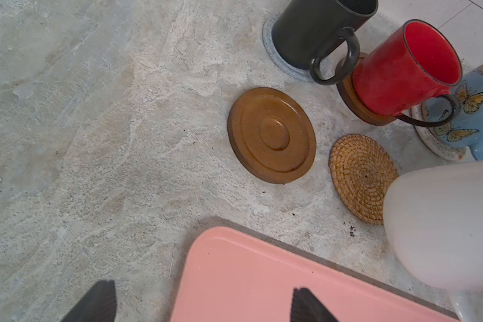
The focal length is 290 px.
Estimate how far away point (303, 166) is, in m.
0.329
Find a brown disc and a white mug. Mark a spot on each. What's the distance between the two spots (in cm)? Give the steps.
Brown disc: pixel (272, 136), depth ~ 33.4 cm
White mug: pixel (482, 228), depth ~ 19.6 cm
Difference in the image plane ~ 12.3 cm
Depth difference = 33.4 - 19.6 = 13.8 cm
Distance = sqrt(difference in the image plane**2 + depth difference**2) = sqrt(12.3**2 + 13.8**2) = 18.5 cm
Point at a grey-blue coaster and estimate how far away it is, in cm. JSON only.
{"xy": [294, 72], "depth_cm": 38.8}
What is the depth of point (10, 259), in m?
0.221
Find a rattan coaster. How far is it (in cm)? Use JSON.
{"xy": [363, 168], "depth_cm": 36.2}
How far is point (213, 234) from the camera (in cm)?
27.0
